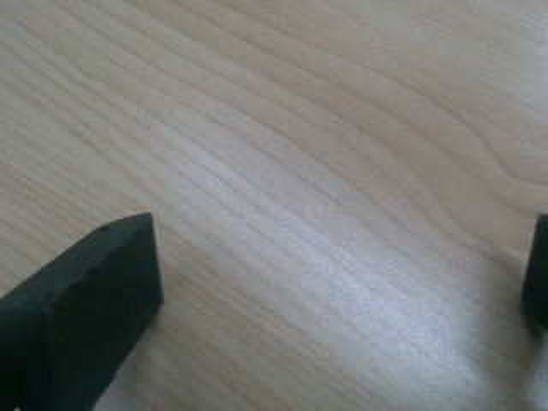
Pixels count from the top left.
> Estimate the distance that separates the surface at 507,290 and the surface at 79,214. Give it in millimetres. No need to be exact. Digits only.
120
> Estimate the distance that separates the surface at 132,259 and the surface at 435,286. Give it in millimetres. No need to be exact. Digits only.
73
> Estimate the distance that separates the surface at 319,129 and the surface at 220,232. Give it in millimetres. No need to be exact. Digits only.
45
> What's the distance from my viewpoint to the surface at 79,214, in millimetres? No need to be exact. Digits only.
112
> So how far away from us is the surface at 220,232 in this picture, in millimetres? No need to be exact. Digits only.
106
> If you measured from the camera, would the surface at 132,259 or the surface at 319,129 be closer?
surface at 132,259
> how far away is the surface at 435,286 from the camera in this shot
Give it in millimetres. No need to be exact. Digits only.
94
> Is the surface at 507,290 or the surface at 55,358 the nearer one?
surface at 55,358
